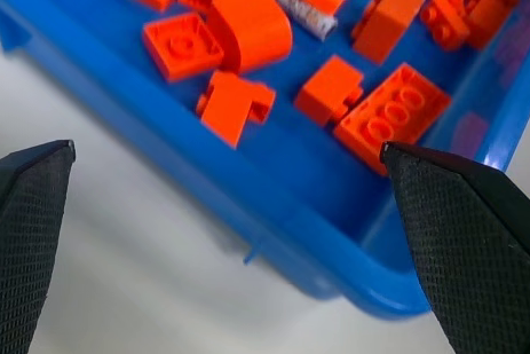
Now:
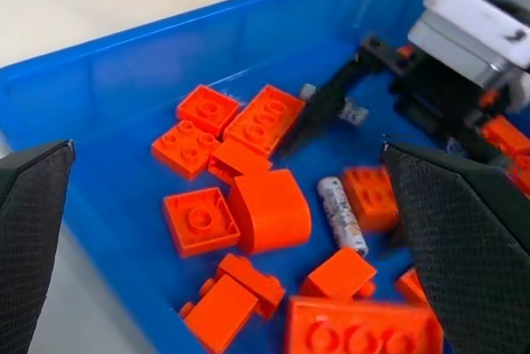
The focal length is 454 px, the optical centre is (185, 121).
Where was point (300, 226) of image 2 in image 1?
[283, 39]
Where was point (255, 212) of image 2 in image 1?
[238, 27]
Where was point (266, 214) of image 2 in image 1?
[249, 28]
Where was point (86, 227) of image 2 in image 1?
[79, 45]
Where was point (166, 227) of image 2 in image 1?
[148, 57]
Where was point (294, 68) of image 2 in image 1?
out of view
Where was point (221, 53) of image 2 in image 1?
out of view
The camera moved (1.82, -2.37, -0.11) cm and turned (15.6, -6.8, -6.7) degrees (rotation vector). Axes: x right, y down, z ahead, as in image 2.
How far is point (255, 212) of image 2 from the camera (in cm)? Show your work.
Match in image 1: (238, 27)
Lens distortion: small
Without the rotation = (238, 27) rotated by (-15.6, 6.8, 6.7) degrees = (296, 161)
Parallax in y = 161 − 212 = -51 px
Pixels from centre = 161 − 121 = 40 px
Depth = (focal length × move down − pixels from centre × move ahead) ÷ parallax = (454 × (-2.37) − 40 × (-0.11)) ÷ (-51) = (-1075.98 − (-4.4)) ÷ (-51) = -1071.58 ÷ (-51) = 21.0 cm
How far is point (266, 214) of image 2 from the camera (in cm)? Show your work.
Match in image 1: (249, 28)
Lens distortion: small
Without the rotation = (249, 28) rotated by (-15.6, 6.8, 6.7) degrees = (307, 163)
Parallax in y = 163 − 214 = -51 px
Pixels from centre = 163 − 121 = 42 px
Depth = (focal length × move down − pixels from centre × move ahead) ÷ parallax = (454 × (-2.37) − 42 × (-0.11)) ÷ (-51) = (-1075.98 − (-4.62)) ÷ (-51) = -1071.36 ÷ (-51) = 21.0 cm
